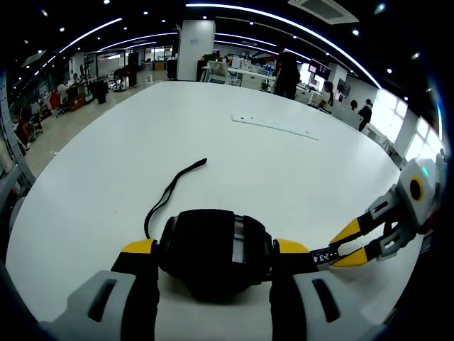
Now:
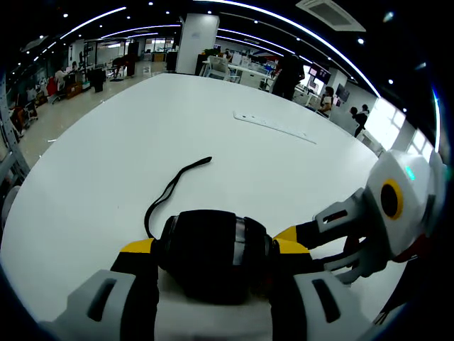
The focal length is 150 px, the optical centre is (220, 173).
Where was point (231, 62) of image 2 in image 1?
[231, 65]
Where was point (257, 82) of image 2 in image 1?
[258, 83]
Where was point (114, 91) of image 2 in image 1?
[117, 101]
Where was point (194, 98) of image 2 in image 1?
[194, 103]
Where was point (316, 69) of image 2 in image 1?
[316, 66]
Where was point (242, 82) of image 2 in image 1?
[244, 84]
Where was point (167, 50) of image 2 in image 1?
[166, 58]
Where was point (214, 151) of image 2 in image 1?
[211, 152]
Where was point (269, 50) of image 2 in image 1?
[268, 51]
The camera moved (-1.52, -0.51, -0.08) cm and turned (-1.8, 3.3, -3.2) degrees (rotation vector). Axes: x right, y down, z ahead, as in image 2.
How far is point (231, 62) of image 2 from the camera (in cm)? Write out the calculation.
In image 1: (231, 65)
Lens distortion: too large to triangulate
Depth ≈ 430.9 cm
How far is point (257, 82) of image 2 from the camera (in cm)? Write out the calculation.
In image 1: (258, 83)
Lens distortion: too large to triangulate
Depth ≈ 265.4 cm
